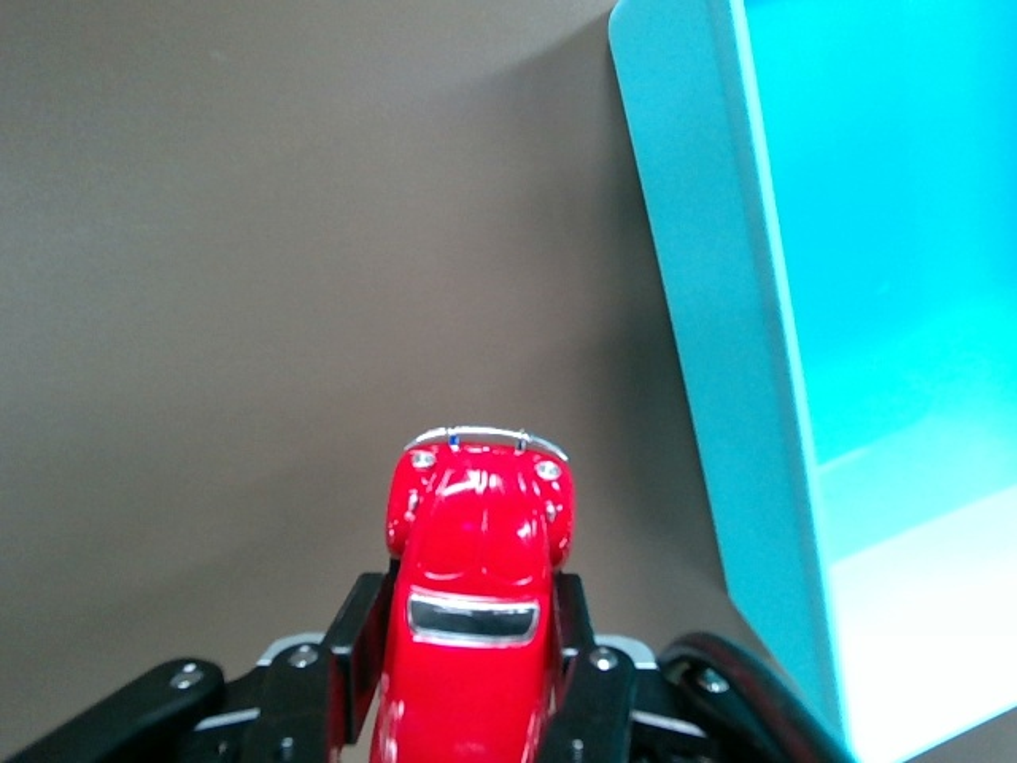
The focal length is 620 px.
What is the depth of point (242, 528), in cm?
26.2
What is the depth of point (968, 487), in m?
0.356
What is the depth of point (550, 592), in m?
0.143
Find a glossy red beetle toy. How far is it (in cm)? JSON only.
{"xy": [479, 523], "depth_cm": 14.6}
